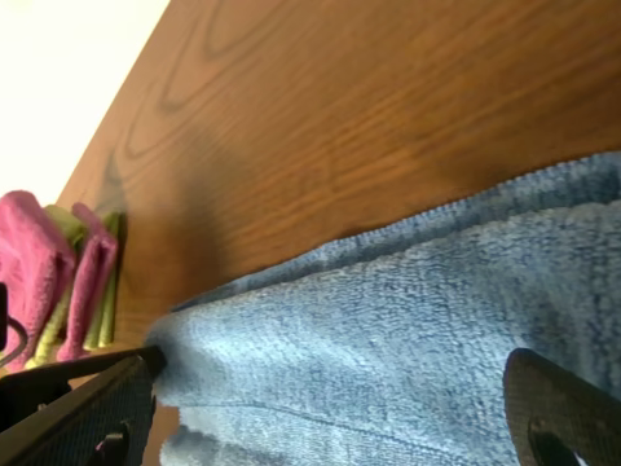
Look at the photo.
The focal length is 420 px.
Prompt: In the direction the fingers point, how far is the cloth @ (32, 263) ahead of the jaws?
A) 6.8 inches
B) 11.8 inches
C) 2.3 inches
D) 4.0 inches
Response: B)

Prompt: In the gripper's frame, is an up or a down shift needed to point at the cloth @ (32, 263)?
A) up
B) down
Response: B)

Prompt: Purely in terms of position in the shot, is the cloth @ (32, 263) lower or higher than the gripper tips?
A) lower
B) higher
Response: B)

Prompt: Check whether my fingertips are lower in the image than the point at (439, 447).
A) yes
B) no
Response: B)

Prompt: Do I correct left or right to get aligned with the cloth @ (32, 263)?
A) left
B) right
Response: A)

